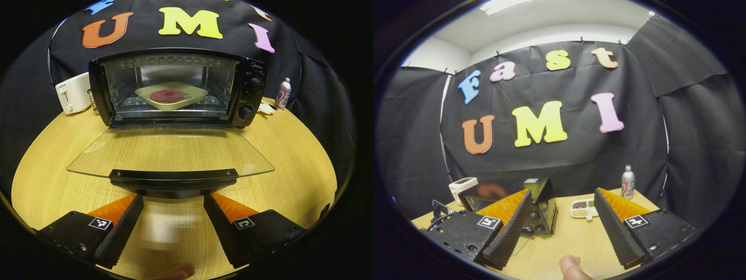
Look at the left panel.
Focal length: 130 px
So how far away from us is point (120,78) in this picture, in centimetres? About 22.5 cm.
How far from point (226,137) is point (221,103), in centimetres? About 9.0 cm apart.
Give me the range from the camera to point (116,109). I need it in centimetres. 22.8 cm or so.
